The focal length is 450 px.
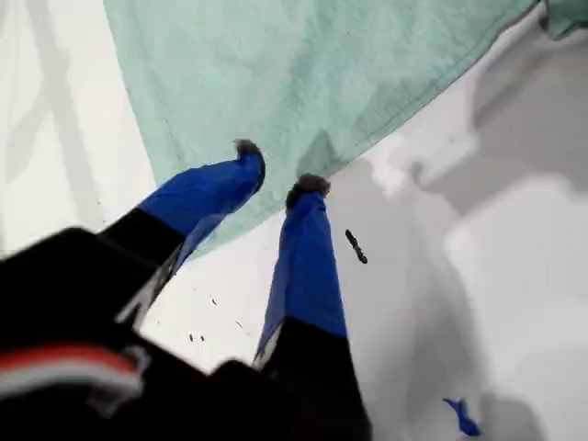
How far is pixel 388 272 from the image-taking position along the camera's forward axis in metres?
0.168

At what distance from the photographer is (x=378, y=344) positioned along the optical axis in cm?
17.5

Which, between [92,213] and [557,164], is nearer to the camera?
[557,164]

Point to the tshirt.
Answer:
[303,64]

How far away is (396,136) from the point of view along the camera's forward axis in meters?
0.158

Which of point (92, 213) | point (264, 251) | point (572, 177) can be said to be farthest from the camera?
point (92, 213)

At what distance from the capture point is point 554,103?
0.131 m

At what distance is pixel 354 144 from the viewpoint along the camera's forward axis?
167 millimetres

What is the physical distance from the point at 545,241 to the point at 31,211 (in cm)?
32.1

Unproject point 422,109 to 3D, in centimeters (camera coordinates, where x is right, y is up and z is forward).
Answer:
(4.4, 3.7, 15.2)

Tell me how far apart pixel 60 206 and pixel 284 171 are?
188 millimetres

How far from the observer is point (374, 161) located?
6.49 inches

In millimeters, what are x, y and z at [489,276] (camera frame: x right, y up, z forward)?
(64, -18, 148)

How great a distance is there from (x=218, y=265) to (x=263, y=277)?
0.028 meters

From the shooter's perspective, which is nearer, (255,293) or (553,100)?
(553,100)

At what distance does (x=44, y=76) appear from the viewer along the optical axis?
29.5cm

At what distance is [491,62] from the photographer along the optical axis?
0.139m

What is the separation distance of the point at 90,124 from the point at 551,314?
254 millimetres
